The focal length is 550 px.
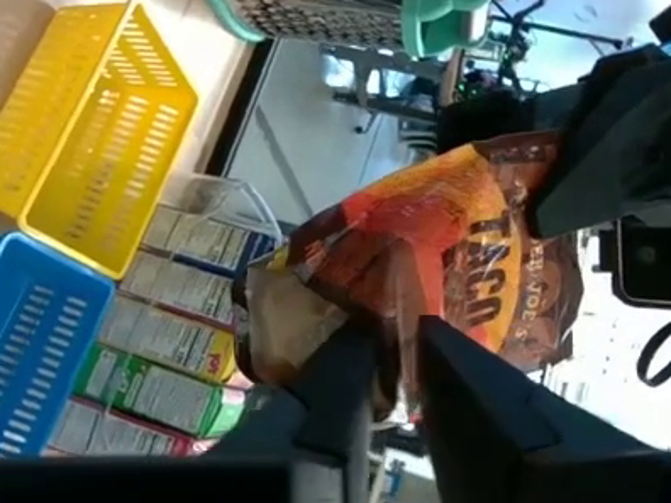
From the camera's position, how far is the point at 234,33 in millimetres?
554

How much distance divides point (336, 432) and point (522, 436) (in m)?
0.021

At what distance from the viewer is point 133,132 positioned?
1.342ft

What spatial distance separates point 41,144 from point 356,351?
0.906 ft

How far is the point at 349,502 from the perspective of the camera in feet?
0.220

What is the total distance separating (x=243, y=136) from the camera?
61.1 cm

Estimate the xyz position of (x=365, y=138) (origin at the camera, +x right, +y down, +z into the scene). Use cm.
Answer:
(24.8, -92.4, 449.0)

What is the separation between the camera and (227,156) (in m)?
0.601

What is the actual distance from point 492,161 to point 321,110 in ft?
11.782

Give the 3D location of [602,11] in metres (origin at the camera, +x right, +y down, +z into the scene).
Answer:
(1.895, -1.705, 3.819)

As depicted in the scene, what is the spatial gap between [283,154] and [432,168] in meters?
3.119

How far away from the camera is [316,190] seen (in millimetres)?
4085

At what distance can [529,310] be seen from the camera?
162mm

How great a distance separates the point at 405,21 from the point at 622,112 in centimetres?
32.9

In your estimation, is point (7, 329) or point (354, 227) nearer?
point (354, 227)

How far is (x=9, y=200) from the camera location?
29.2 centimetres

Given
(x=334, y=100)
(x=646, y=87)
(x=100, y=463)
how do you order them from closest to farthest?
(x=100, y=463) → (x=646, y=87) → (x=334, y=100)

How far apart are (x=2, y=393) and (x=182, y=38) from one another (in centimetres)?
31.2

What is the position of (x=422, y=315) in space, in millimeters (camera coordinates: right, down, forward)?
(17, 12, 105)

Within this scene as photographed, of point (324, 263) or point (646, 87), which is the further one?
point (646, 87)

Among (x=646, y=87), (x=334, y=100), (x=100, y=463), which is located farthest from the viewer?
(x=334, y=100)

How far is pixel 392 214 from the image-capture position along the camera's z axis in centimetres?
12.0

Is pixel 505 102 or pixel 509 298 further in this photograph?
pixel 505 102
